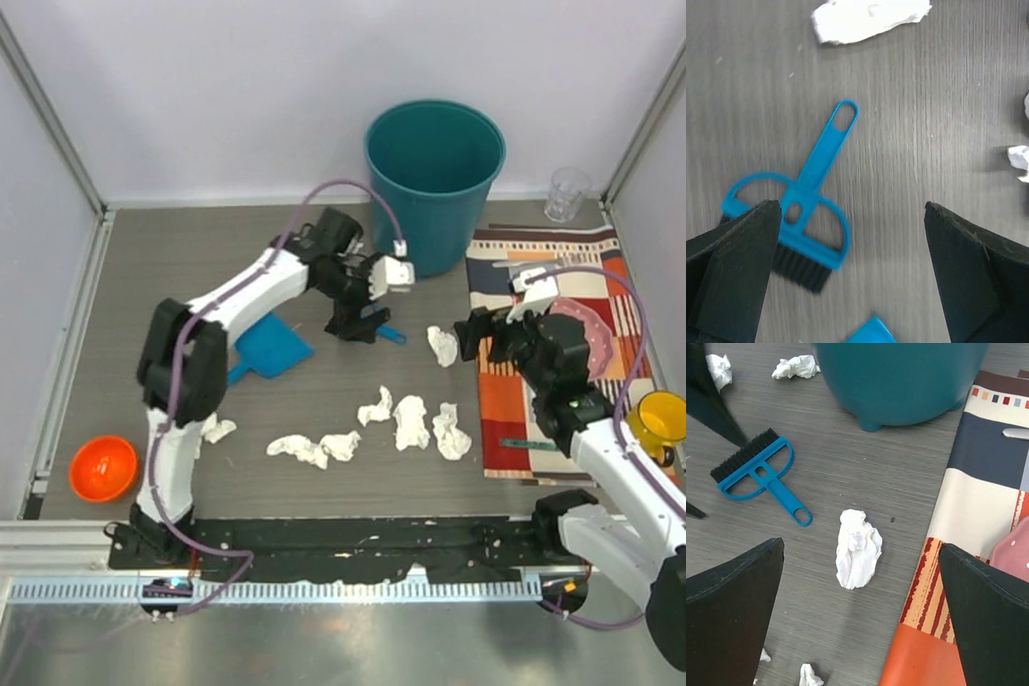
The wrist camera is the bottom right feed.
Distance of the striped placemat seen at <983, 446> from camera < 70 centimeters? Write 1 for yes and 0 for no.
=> 1
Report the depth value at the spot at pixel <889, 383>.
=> The spot at pixel <889, 383> is at a depth of 29.2 centimeters.
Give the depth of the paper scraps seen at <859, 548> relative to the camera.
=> The distance from the camera to the paper scraps seen at <859, 548> is 30.3 centimeters.
